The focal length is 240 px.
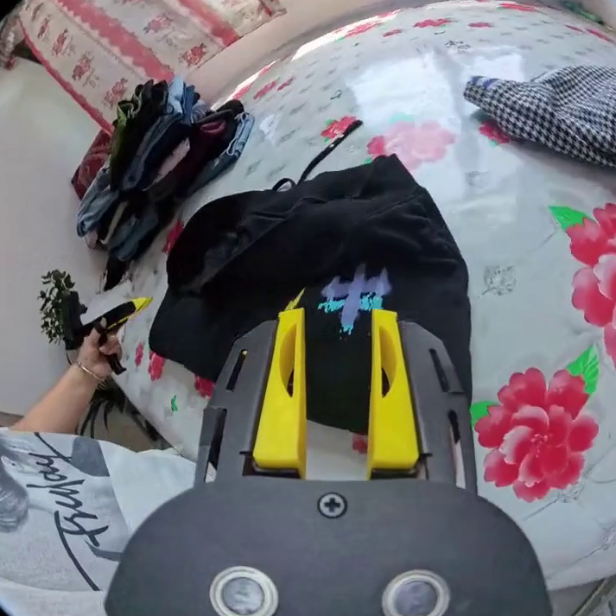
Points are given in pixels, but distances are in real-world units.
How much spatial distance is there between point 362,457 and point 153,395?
50.1cm

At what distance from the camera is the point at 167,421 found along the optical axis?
0.418m

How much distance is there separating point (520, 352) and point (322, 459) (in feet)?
0.719

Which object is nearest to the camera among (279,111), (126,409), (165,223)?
(279,111)

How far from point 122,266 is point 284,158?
0.925 m

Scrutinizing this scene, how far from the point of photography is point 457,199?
0.225 meters

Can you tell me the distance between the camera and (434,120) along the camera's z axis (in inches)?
10.58

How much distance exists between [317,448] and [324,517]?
0.220 m

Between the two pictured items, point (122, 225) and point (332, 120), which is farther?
point (122, 225)

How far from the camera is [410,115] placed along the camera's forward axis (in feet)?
0.969

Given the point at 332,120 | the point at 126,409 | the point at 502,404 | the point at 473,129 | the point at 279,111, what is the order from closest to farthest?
1. the point at 502,404
2. the point at 473,129
3. the point at 332,120
4. the point at 279,111
5. the point at 126,409

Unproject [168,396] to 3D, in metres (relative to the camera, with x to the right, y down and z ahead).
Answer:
(-0.290, 0.178, 0.436)

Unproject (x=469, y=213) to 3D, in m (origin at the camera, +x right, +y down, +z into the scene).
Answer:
(0.171, -0.103, 0.213)

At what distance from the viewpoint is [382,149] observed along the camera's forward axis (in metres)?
0.307

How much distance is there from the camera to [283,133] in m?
0.487

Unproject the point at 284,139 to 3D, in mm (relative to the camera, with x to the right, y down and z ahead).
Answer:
(-57, -378, 472)

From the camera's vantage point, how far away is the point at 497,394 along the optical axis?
0.158m

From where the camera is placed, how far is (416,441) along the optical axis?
5.8 centimetres

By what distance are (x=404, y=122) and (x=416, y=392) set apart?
409 mm

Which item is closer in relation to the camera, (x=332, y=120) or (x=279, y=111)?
(x=332, y=120)

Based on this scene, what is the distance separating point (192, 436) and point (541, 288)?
1.700ft

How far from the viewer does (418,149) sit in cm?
27.0

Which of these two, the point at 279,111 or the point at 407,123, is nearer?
the point at 407,123
